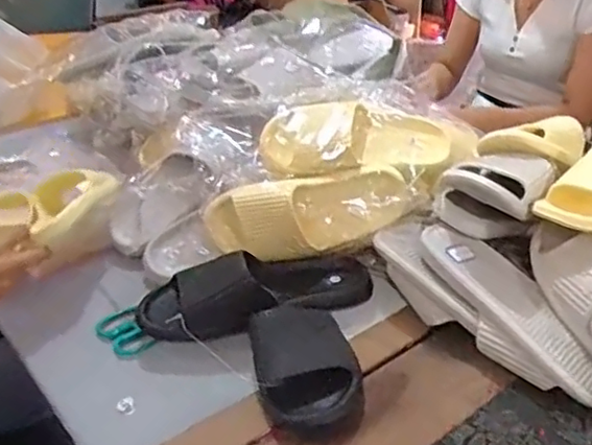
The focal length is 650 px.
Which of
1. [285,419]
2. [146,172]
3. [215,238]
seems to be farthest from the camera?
[146,172]

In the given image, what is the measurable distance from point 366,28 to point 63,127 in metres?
0.931

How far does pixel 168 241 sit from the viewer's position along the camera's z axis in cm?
86.0

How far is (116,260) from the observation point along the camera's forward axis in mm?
954

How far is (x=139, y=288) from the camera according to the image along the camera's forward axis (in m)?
0.856

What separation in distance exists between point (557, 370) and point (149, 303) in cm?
45.8

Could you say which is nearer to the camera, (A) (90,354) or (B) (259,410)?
(B) (259,410)

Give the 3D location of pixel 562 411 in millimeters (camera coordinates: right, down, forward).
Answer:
(274, 194, 677)

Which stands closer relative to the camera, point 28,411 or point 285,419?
point 285,419

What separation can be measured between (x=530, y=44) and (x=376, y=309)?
0.845 metres

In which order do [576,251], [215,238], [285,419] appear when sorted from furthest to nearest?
[215,238] → [576,251] → [285,419]

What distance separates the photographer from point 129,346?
0.766m

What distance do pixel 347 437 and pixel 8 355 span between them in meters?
0.605

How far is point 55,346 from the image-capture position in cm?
79.2

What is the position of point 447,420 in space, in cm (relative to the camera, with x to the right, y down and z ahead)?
(15.4, 20.1, 67.0)

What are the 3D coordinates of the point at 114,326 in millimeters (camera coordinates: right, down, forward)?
(-217, 124, 787)

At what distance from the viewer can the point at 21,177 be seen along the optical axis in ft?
3.367

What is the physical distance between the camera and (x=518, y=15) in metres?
1.388

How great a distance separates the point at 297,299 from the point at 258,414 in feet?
0.507

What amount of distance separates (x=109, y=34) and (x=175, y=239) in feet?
1.431

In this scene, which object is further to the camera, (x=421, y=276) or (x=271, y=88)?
(x=271, y=88)

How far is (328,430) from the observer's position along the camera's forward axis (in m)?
0.653

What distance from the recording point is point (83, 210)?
836 mm
